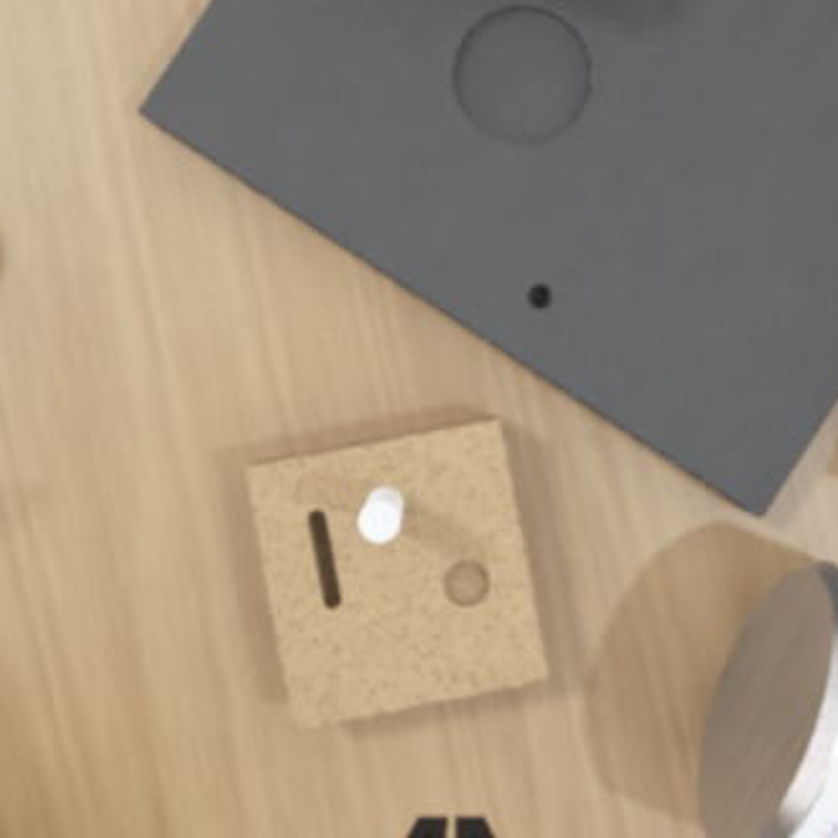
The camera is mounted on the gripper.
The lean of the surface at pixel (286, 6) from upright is 90 degrees.
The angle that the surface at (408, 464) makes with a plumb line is 90 degrees.
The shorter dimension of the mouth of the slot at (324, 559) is 5 mm.
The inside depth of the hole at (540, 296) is 7 mm.
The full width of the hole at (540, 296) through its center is 7 mm.
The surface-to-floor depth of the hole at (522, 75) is 3 mm.
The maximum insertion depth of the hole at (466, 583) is 4 mm.
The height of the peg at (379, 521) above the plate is 36 mm.
